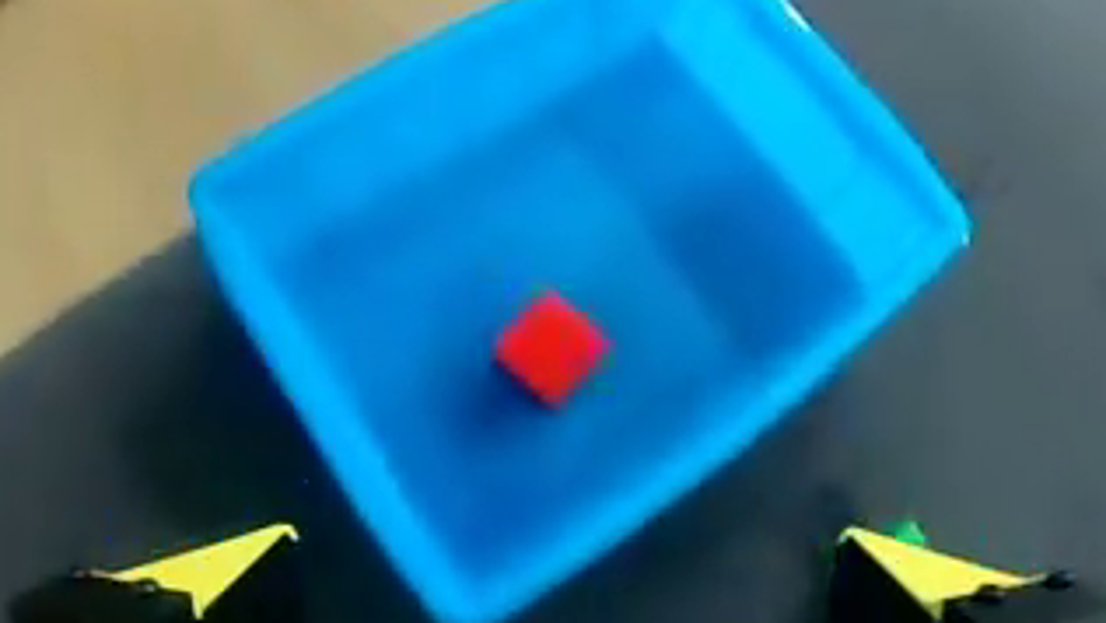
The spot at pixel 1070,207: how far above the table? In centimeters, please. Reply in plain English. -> The spot at pixel 1070,207 is 0.0 cm above the table.
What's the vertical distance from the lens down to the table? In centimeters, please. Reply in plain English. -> The lens's height over the table is 27.9 cm.
